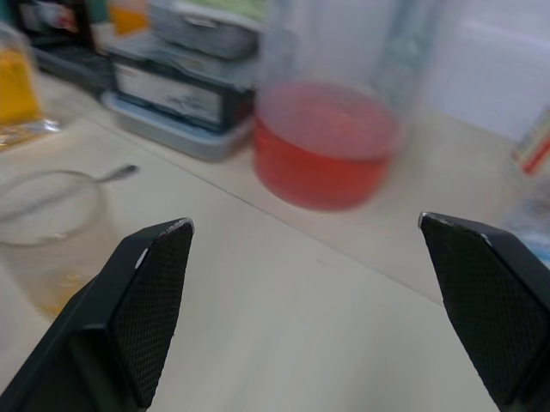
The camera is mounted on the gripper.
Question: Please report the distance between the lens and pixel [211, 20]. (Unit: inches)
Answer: Maybe 14.1in.

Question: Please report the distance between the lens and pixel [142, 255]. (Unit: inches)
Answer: Maybe 2.7in.

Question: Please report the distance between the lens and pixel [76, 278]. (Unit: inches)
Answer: Maybe 8.5in.

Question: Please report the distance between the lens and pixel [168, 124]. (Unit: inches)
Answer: Maybe 15.4in.

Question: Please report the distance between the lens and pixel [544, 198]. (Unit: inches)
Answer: Maybe 13.6in.

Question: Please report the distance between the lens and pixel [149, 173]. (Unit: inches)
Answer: Maybe 14.8in.

